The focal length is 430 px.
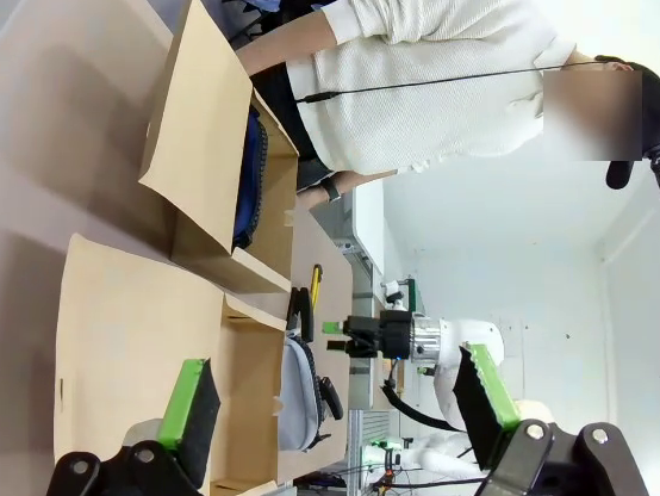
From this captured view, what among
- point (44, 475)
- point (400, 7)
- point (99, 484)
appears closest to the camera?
point (99, 484)

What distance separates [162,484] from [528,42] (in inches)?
35.64

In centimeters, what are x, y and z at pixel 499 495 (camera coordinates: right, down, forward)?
(3.4, 4.7, 7.0)

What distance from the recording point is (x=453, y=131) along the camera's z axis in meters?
0.88

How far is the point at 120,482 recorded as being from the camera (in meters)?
0.08

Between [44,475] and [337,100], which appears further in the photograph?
[337,100]

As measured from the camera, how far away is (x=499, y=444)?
97 mm

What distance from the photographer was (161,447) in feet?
0.30

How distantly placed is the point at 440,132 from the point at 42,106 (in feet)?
2.46

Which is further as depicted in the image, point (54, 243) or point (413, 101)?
point (413, 101)

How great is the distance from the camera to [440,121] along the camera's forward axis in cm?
86.1

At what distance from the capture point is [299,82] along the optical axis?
86.6 centimetres

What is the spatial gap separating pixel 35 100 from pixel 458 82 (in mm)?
737

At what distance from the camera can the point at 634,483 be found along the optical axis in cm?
6.6

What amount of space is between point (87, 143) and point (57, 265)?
0.488 ft

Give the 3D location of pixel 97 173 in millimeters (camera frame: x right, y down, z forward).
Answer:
(-269, -88, 447)

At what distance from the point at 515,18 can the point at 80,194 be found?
79.7 centimetres

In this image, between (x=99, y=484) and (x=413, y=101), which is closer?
(x=99, y=484)

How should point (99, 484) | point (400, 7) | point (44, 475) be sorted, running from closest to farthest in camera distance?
point (99, 484) < point (44, 475) < point (400, 7)

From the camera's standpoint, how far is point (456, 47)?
0.77 meters

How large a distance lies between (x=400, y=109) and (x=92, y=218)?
64.0cm

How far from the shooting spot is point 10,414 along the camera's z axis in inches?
10.98

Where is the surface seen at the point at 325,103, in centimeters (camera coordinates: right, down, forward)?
(-0.7, -30.4, 87.5)
